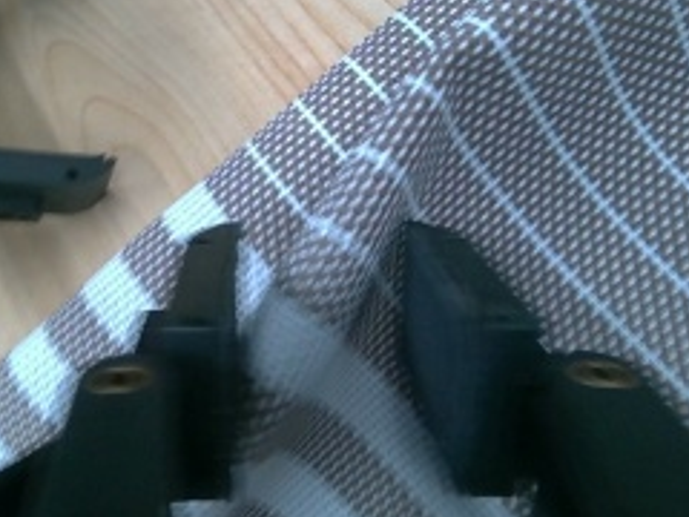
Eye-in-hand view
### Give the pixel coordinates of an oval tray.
This image doesn't seem to have an oval tray in it.

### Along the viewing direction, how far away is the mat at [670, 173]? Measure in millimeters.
105 mm

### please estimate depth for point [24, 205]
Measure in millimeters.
153 mm

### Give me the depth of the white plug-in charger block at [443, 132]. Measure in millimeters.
I don't see a white plug-in charger block.

